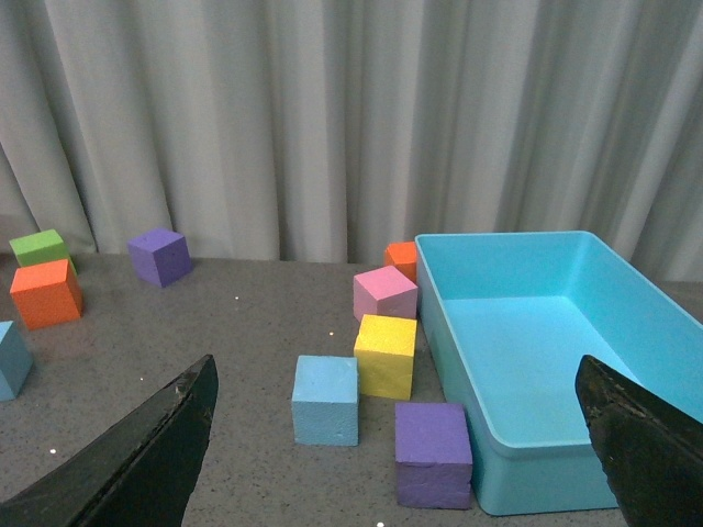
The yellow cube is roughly 2.4 inches across.
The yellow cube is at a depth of 17.3 inches.
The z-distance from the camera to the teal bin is 24.0 inches.
